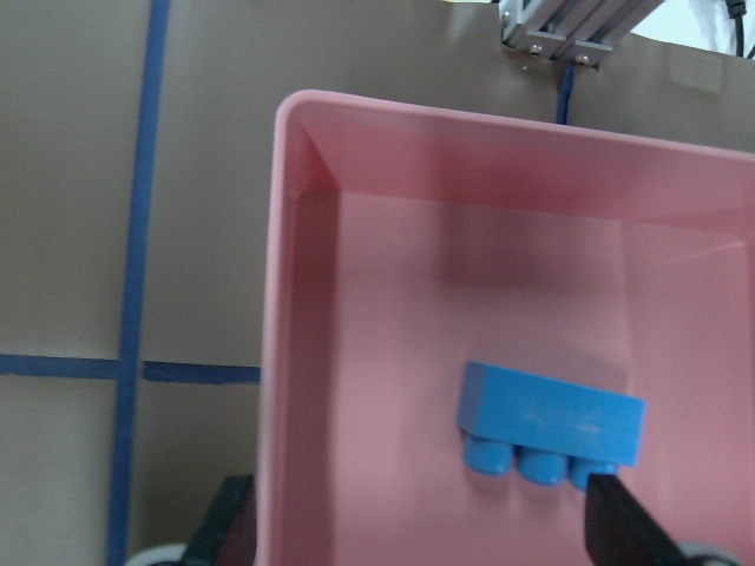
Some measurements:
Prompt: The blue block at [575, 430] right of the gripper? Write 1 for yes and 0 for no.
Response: 1

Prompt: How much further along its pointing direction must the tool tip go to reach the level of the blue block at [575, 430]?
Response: 13.1 cm or so.

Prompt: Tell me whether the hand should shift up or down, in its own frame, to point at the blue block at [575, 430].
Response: Move the gripper down.

